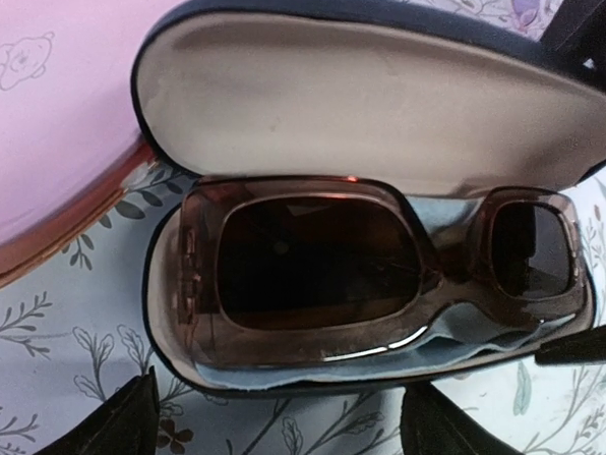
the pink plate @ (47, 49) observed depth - 0.12 meters.
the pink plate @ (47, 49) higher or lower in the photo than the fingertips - Higher.
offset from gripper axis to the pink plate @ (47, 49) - Left by 0.10 meters, up by 0.11 meters.
